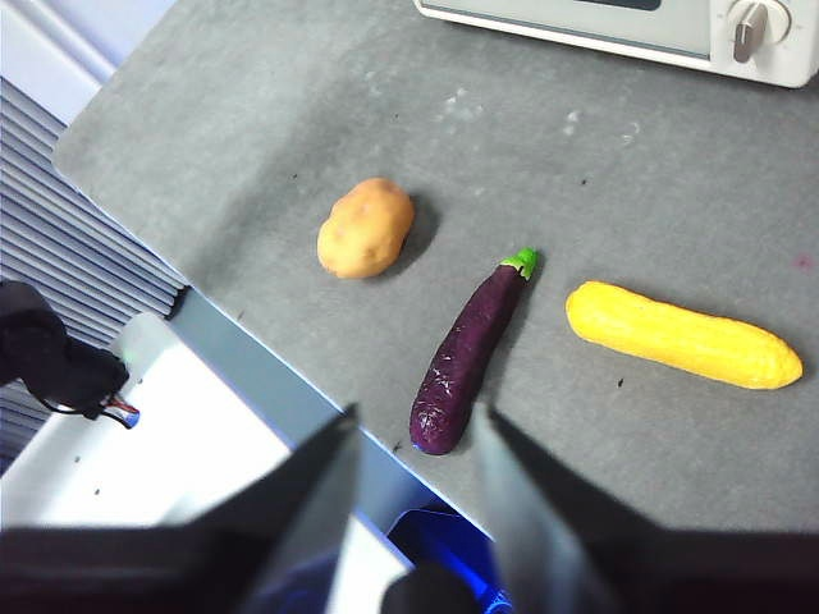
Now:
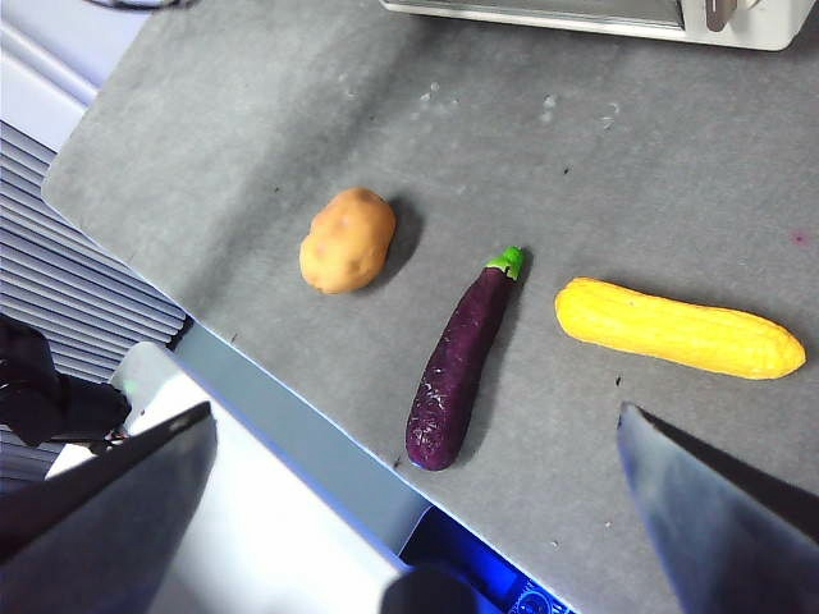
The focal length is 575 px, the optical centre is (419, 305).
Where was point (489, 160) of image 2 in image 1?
[509, 166]
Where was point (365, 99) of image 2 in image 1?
[391, 97]
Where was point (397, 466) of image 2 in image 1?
[396, 449]
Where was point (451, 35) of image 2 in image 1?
[481, 44]
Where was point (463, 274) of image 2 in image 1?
[476, 271]
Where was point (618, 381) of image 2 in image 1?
[620, 383]
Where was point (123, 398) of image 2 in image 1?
[122, 366]
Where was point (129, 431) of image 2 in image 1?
[126, 398]
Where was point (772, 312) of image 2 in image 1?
[772, 328]
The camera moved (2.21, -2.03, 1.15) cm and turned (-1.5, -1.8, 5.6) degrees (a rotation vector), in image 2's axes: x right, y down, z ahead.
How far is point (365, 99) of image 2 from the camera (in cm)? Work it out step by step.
Match in image 1: (391, 97)
Lens distortion: small
With the camera's turn undone = (391, 97) rotated by (1.5, 1.8, -5.6) degrees = (388, 83)
Disparity in x = 388 - 365 = 23 px
Pixels from centre = 388 - 419 = -31 px
Depth = (focal length × move right - pixels from centre × move ahead) / disparity = (575 × 2.21 - (-31) × 1.15) / 23 = (1270.75 - (-35.65)) / 23 = 1306.4 / 23 = 56.8 cm
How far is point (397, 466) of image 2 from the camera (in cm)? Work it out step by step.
Match in image 1: (396, 449)
Lens distortion: small
With the camera's turn undone = (396, 449) rotated by (1.5, 1.8, -5.6) degrees = (427, 434)
Disparity in y = 434 - 466 = -32 px
Pixels from centre = 434 - 305 = 129 px
Depth = (focal length × move down - pixels from centre × move ahead) / disparity = (575 × (-2.03) - 129 × 1.15) / (-32) = (-1167.25 - 148.35) / (-32) = -1315.6 / (-32) = 41.1 cm
